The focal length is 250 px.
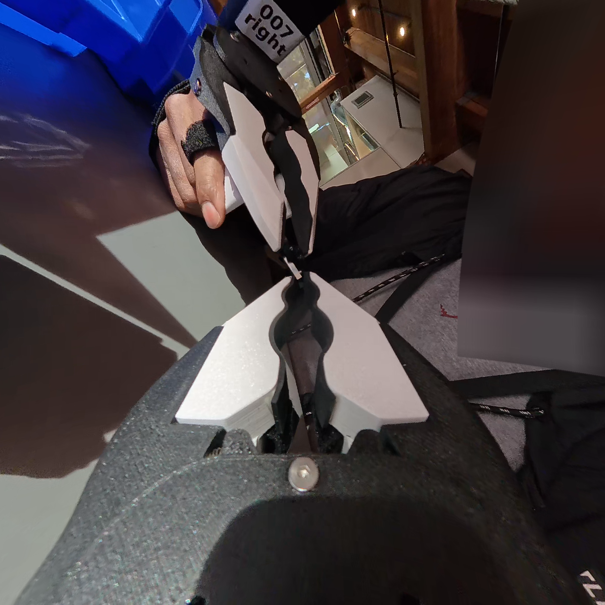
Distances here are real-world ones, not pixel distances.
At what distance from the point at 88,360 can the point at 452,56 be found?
15.620ft

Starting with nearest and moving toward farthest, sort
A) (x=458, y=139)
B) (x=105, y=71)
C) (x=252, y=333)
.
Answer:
1. (x=252, y=333)
2. (x=105, y=71)
3. (x=458, y=139)

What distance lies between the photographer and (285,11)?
6.38 inches

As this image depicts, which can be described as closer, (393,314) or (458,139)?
(393,314)

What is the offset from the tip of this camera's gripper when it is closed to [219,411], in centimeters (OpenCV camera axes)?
(-2.2, 4.4, -8.7)

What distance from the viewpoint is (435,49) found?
308.7cm

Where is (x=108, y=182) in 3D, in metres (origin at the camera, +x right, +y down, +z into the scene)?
(-0.128, -0.079, 0.168)

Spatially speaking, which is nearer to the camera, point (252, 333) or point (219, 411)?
point (219, 411)

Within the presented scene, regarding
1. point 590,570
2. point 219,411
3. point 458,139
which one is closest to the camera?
point 219,411

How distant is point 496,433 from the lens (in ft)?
0.707

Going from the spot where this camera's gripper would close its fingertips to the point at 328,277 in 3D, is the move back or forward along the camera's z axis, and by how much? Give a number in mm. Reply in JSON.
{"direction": "forward", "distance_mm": 196}

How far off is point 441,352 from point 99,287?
0.269 m

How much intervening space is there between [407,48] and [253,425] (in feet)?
20.237

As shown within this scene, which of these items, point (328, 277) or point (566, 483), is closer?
point (566, 483)

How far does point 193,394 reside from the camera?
0.070 metres

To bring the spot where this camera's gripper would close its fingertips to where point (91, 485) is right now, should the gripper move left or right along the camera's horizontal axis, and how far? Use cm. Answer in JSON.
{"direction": "left", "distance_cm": 4.4}

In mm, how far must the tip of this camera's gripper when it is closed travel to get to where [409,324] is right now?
165

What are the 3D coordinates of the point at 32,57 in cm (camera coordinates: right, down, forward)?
(-16.9, -15.3, 15.9)

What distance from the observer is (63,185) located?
0.137 meters

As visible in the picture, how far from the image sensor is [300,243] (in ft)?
0.510

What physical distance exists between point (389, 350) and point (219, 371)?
55 millimetres

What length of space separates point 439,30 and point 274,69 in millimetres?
4374

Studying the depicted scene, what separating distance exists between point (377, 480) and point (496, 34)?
4654 mm

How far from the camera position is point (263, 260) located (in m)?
0.374

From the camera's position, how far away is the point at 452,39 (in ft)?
9.926

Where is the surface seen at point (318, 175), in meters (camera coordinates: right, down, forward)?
(0.012, -0.092, 0.184)

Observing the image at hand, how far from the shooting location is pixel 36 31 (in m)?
0.159
